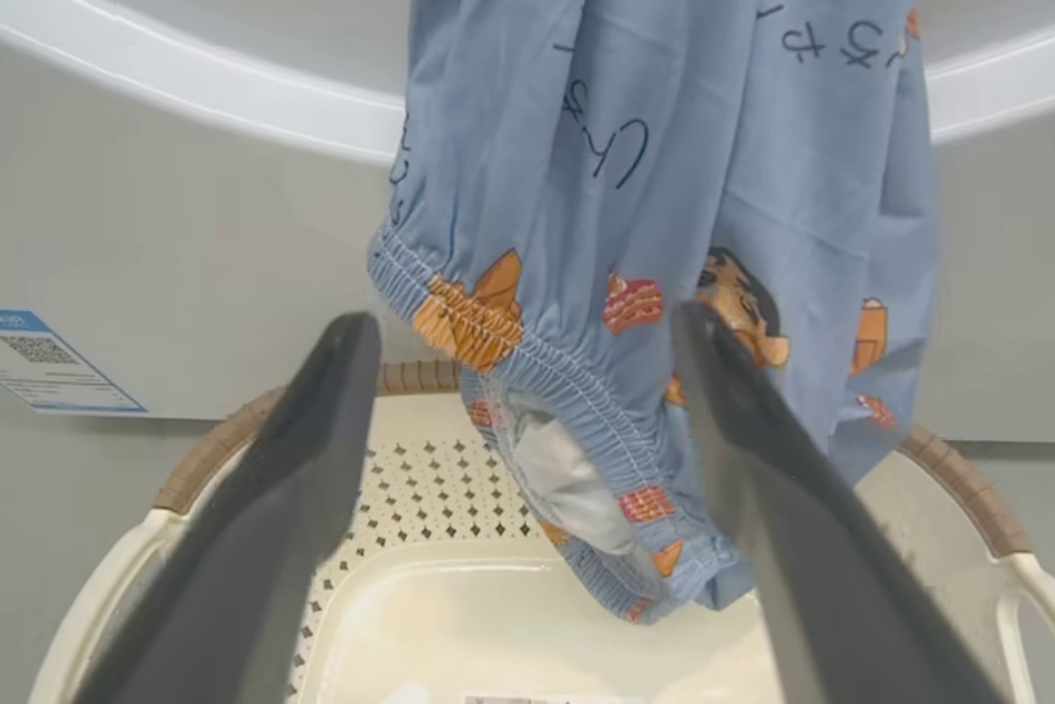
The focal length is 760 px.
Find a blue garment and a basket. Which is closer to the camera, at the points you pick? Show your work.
Blue garment: pixel (669, 138), depth ≈ 16.2 cm
Basket: pixel (451, 614), depth ≈ 33.8 cm
Compare the depths: 16.2 < 33.8
Closer to the camera: blue garment
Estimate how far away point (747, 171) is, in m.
0.17
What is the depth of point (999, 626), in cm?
24.2
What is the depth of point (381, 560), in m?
0.35
